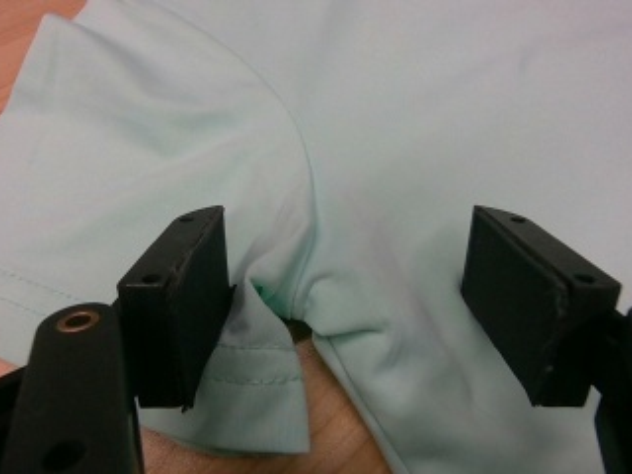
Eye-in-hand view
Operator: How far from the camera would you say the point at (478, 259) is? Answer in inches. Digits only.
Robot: 3.6
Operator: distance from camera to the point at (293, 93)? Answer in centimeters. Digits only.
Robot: 13.9
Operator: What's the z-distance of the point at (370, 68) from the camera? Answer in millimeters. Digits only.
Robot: 144
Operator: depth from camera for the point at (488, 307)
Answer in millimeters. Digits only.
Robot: 88
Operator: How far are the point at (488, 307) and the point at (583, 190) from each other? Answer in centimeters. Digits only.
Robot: 6.0
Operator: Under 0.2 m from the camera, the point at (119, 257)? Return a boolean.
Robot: true
